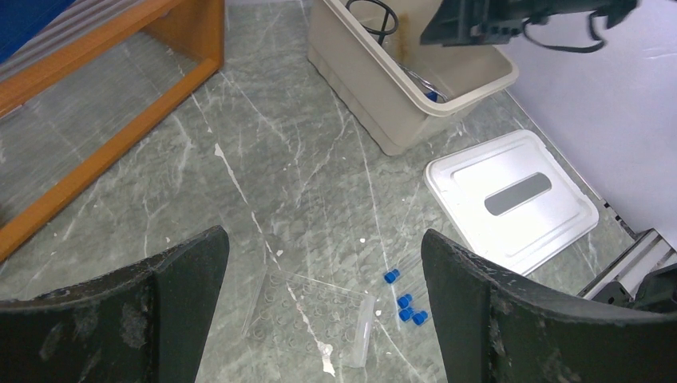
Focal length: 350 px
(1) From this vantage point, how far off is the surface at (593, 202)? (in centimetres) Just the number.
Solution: 65.3
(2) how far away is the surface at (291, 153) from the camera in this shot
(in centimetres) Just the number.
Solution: 49.7
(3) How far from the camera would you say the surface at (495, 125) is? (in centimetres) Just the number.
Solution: 65.9
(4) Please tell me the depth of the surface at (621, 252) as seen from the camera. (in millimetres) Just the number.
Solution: 595
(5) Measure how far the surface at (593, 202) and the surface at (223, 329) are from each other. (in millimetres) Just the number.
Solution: 687
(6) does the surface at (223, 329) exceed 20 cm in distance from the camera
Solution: Yes
